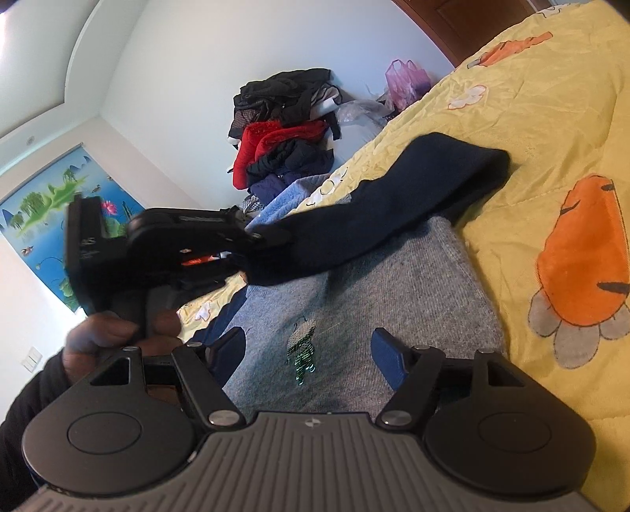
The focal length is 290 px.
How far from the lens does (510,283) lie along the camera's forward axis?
112mm

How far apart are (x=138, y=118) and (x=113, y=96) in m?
0.48

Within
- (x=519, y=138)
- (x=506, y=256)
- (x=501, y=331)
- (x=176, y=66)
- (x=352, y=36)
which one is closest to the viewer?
(x=501, y=331)

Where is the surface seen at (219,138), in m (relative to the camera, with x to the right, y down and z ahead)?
(-0.832, -1.132, 2.409)

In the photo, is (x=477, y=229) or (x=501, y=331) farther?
(x=477, y=229)

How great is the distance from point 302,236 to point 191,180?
115.41 inches

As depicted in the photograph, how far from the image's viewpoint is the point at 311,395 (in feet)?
0.56

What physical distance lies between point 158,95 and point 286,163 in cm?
182.2

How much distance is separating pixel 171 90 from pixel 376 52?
1.84 m

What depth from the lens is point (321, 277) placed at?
27.7 centimetres

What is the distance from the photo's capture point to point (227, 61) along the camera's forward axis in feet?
6.25

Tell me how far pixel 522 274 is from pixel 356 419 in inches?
4.11

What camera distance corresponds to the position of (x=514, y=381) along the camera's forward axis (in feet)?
0.21

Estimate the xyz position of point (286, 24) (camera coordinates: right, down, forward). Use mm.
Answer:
(-179, -1759, 1626)

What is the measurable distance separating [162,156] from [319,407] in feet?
10.47

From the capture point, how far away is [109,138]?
2.44 m

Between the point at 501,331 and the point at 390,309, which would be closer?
the point at 501,331

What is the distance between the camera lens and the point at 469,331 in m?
0.11

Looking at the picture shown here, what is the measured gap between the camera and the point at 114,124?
8.179 ft

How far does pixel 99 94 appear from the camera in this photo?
2189 millimetres

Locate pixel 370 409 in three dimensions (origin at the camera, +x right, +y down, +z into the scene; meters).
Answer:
(0.029, 0.071, 0.127)

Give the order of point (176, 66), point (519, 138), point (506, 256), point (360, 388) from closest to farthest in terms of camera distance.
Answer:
point (506, 256) → point (360, 388) → point (519, 138) → point (176, 66)

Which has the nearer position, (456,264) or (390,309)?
(456,264)
